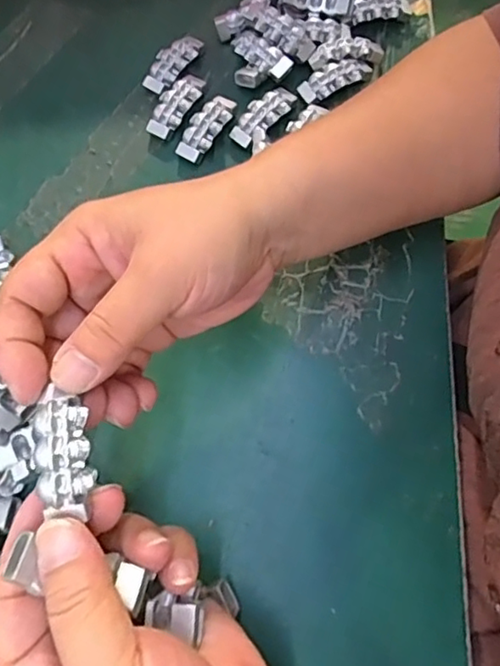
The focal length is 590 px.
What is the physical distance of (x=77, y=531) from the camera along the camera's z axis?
0.701ft

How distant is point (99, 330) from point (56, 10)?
291 mm

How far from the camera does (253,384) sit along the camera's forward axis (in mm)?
313

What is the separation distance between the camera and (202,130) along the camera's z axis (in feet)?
1.106

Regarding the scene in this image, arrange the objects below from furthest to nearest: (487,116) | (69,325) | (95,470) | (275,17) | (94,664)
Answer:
(275,17)
(95,470)
(487,116)
(69,325)
(94,664)

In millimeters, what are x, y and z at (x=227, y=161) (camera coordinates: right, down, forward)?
(-14, -106, 348)

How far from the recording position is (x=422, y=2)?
0.373m

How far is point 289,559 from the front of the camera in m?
0.289

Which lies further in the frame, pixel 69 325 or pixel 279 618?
pixel 279 618

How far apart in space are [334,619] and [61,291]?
188 millimetres

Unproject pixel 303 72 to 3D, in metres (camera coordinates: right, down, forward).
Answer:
(0.034, -0.168, 0.353)

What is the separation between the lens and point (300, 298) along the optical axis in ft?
1.056

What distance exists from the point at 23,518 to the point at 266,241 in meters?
0.135

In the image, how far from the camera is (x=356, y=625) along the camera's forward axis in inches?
11.13

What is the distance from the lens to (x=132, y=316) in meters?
0.214

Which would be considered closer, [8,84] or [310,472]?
[310,472]

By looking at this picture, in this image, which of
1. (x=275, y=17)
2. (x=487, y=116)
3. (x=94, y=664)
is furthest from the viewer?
(x=275, y=17)

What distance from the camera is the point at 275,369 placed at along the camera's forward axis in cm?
31.5

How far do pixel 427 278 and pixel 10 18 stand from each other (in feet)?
1.083

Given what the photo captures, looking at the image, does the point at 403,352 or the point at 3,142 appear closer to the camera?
the point at 403,352

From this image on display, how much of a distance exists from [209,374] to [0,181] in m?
0.174

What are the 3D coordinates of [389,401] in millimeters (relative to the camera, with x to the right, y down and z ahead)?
(71, 33, 304)

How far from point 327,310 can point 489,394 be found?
99mm
